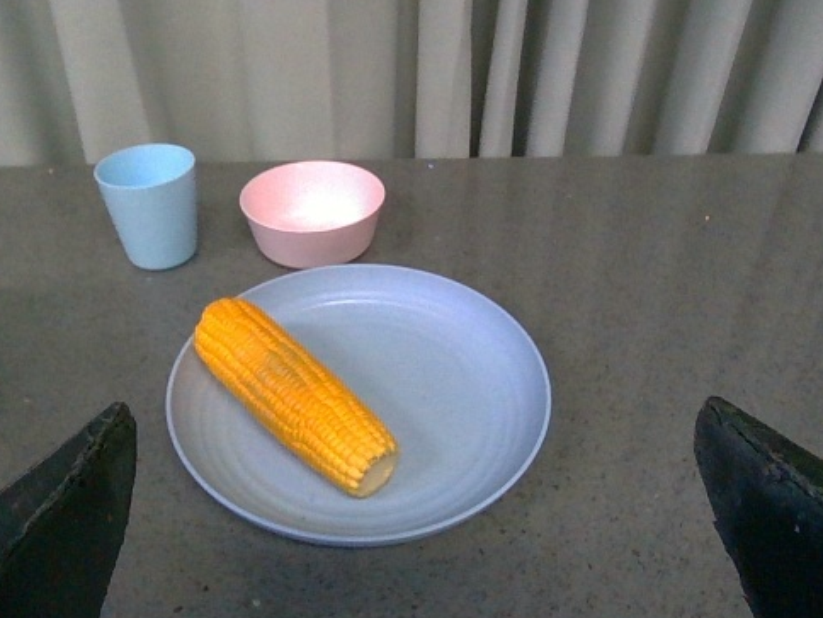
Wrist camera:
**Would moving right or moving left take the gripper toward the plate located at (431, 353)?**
right

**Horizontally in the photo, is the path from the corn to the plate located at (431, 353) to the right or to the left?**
right

